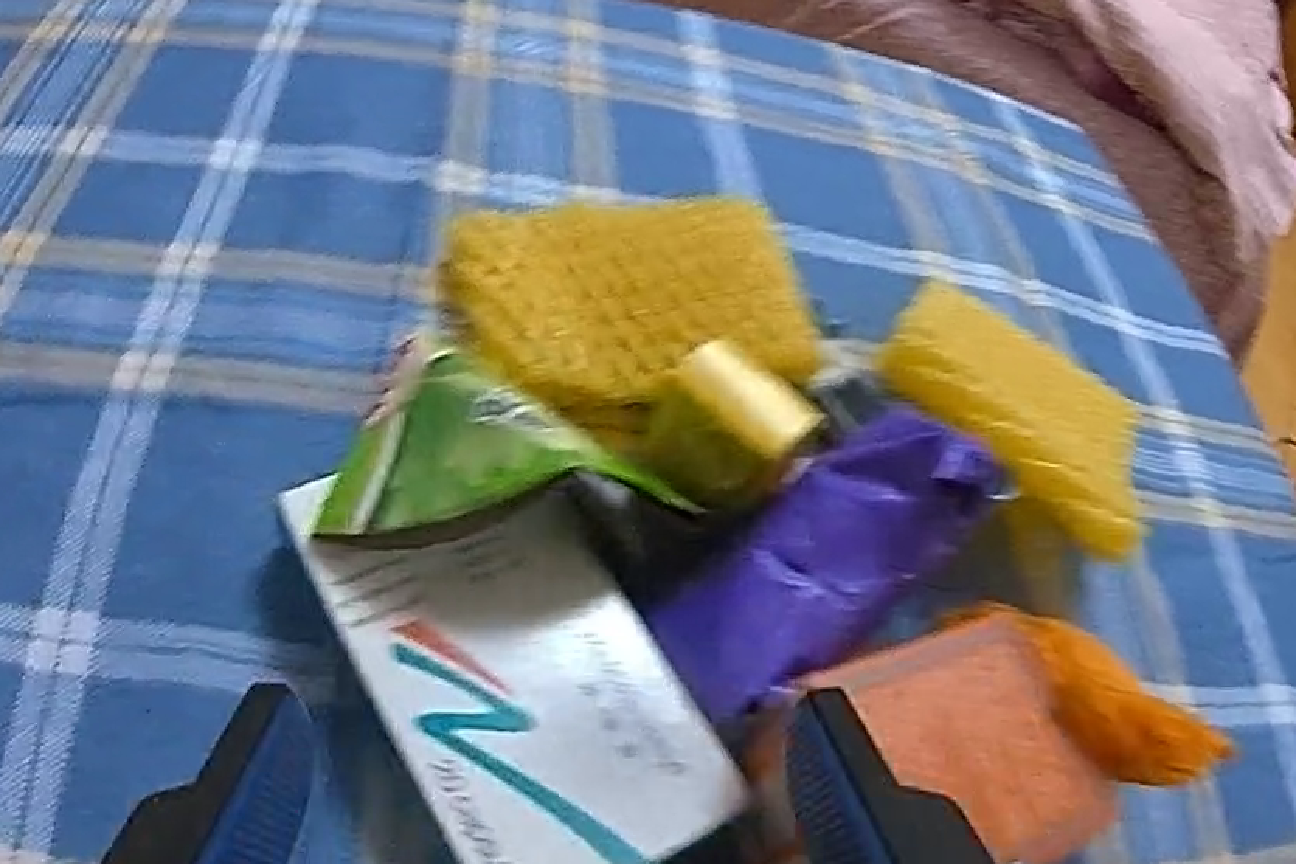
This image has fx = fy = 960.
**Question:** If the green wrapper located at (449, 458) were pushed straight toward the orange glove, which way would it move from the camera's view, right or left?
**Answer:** right

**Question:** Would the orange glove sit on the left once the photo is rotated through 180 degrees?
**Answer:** yes

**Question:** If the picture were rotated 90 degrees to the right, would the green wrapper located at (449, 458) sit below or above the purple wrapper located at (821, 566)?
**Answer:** above

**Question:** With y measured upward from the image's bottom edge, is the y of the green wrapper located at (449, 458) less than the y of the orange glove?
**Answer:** no

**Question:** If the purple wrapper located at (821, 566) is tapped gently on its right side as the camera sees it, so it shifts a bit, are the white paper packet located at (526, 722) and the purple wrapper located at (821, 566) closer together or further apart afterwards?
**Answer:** closer together

